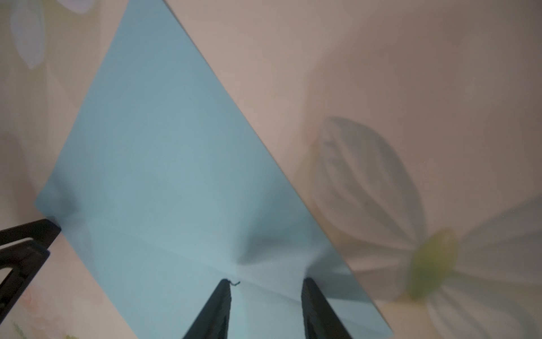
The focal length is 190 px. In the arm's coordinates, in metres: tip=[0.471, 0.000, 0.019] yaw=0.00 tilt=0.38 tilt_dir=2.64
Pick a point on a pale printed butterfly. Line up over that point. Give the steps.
Pale printed butterfly: at (366, 182)
Where the gripper would land: (274, 269)
Error right in the picture ~ 0.039 m
Error up in the picture ~ 0.051 m
Picture right, in the arm's axes = (cos(yaw), sin(yaw)) = (cos(0.00), sin(0.00)) = (1.000, 0.000)
Picture up, in the arm's axes = (-sin(yaw), cos(yaw)) = (0.000, 1.000)
Move = error right * picture right + error up * picture up = 0.039 * (1.000, 0.000) + 0.051 * (0.000, 1.000) = (0.039, 0.051) m
Goal = tip + move = (0.471, 0.000) + (0.039, 0.051) = (0.510, 0.051) m
Distance to move = sqrt(0.039**2 + 0.051**2) = 0.064 m
Lined up before moving (within 0.02 m)? 0.064 >= 0.02, so no
